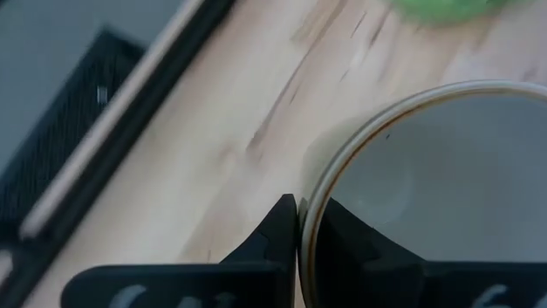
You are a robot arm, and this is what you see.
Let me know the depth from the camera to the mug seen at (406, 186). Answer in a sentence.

In camera coordinates, the mug seen at (406, 186) has a depth of 12.5 centimeters.

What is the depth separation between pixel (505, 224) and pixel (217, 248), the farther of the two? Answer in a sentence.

Seen from the camera, pixel (217, 248) lies further off than pixel (505, 224) by about 14.0 centimeters.

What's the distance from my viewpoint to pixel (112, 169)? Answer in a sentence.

The range from the camera to pixel (112, 169) is 27.1 centimeters.

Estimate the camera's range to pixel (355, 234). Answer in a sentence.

The scene depth at pixel (355, 234) is 7.1 centimeters.

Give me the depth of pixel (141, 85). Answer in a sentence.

Relative to the camera, pixel (141, 85) sits at a depth of 27.4 centimeters.

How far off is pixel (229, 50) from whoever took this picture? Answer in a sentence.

Seen from the camera, pixel (229, 50) lies at a depth of 29.5 centimeters.

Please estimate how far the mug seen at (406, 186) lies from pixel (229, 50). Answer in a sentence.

The vector from the mug seen at (406, 186) to pixel (229, 50) has a length of 23.4 centimeters.

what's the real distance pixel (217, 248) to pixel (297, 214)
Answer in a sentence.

The actual distance between pixel (217, 248) and pixel (297, 214) is close to 19.2 centimeters.

